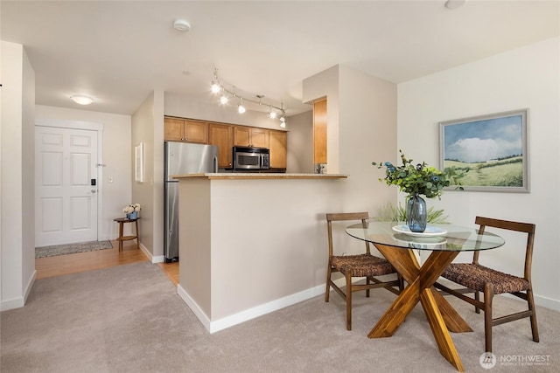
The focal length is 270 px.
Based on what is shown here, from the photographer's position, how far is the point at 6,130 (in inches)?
93.9

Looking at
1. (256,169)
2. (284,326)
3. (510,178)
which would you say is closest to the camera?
(284,326)

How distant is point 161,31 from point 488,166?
11.0 ft

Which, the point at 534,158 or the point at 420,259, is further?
the point at 420,259

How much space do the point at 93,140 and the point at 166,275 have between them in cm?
323

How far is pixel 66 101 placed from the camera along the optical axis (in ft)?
14.1

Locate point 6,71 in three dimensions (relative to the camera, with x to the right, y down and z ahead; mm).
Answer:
(-2420, -1022, 2391)

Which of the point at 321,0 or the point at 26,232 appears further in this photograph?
the point at 26,232

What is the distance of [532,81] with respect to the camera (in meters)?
2.49

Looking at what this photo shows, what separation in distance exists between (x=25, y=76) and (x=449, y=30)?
3.88 meters

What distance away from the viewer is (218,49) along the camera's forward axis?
2564 millimetres

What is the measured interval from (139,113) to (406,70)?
162 inches

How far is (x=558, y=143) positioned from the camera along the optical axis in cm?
237

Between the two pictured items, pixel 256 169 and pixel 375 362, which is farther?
pixel 256 169

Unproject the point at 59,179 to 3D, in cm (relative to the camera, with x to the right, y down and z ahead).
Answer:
(-380, -12, 467)

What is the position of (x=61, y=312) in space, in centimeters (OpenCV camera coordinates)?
(-191, 110, 237)

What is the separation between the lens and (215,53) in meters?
2.66

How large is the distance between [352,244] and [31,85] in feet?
12.6

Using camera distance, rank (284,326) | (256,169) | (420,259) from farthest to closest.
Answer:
(256,169) → (420,259) → (284,326)

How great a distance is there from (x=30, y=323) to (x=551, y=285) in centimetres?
449

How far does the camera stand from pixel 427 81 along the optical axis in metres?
3.23

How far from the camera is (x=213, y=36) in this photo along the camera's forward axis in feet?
7.64

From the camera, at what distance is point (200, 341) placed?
1.93 metres
